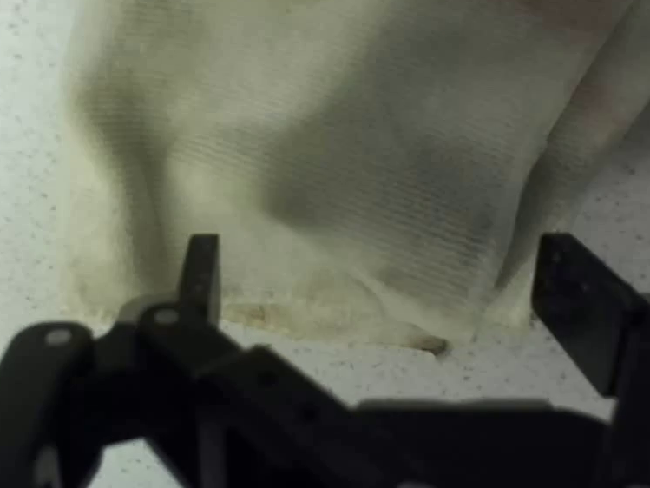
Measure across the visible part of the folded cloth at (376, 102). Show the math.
Physical size ≈ 15.3 cm
Edges: (69, 75), (630, 126)
Apparent size = sqrt((630 - 69)^2 + (126 - 75)^2) = 563 px
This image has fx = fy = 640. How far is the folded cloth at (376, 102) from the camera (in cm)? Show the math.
Distance = focal length * physical size / apparent size = 640 * 15.3 / 563 = 17.4 cm
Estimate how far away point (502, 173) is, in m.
0.18
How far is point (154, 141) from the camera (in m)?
0.18
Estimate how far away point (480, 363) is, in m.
0.24
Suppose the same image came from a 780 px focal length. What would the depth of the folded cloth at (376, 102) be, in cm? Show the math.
Distance = focal length * physical size / apparent size = 780 * 15.3 / 563 = 21.2 cm
